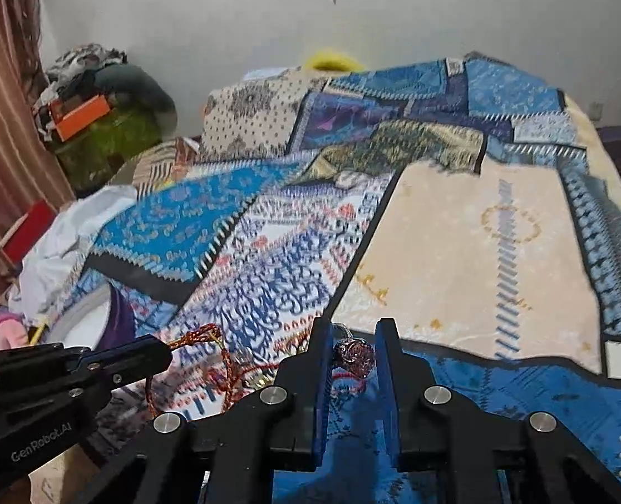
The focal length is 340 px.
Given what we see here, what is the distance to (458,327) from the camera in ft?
0.561

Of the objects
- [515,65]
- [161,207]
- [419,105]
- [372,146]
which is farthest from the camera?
[515,65]

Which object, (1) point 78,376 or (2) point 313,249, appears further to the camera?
(2) point 313,249

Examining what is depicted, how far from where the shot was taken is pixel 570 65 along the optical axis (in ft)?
3.249

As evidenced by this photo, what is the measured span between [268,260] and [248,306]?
41 mm

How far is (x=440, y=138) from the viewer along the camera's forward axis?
0.433m

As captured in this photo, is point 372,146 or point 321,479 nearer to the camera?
point 321,479

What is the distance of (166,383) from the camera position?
18.3 cm

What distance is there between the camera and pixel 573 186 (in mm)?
263

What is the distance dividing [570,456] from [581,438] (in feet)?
0.322

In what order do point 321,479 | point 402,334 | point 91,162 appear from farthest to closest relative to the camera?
point 91,162 > point 402,334 > point 321,479

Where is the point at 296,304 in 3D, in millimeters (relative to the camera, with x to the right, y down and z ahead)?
(-9, 32, 209)

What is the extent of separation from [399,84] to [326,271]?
0.623m

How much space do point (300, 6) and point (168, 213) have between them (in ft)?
4.035

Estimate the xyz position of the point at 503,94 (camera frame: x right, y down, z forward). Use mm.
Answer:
(364, -305, 535)

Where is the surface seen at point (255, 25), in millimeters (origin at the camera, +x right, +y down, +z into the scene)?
(-269, -985, 1259)

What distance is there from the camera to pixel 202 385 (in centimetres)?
17.7

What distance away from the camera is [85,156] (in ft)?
4.507

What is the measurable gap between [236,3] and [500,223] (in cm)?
150.2

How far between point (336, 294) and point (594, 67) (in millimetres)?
1625

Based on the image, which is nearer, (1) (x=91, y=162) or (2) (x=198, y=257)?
(2) (x=198, y=257)

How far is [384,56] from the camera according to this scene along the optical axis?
1245 millimetres

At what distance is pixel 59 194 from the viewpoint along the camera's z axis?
1.475m
